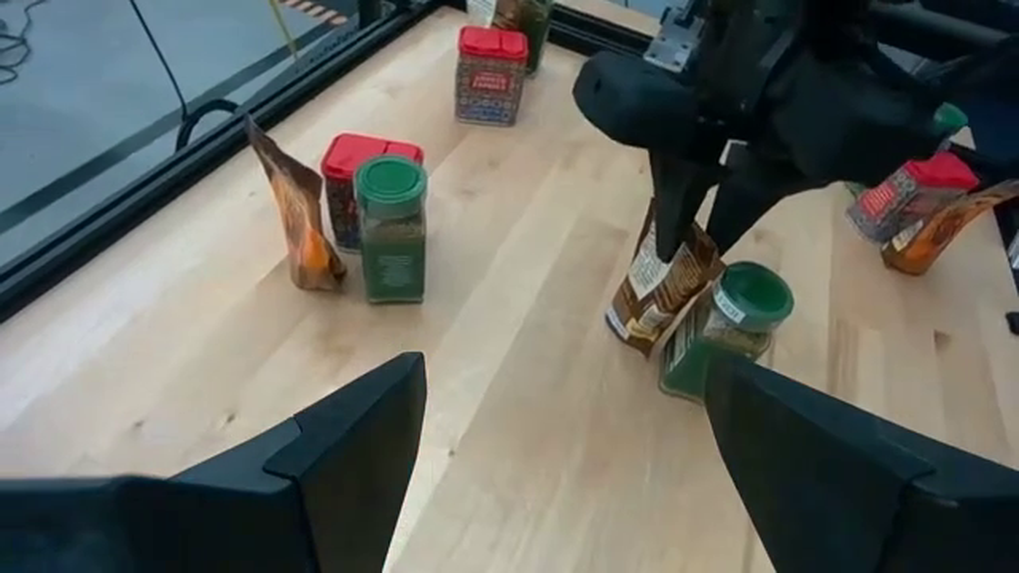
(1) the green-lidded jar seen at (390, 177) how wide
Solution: 39 millimetres.
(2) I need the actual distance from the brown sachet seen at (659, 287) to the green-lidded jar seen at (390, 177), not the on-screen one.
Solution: 189 millimetres.
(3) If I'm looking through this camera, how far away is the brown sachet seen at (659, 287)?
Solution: 348 millimetres.
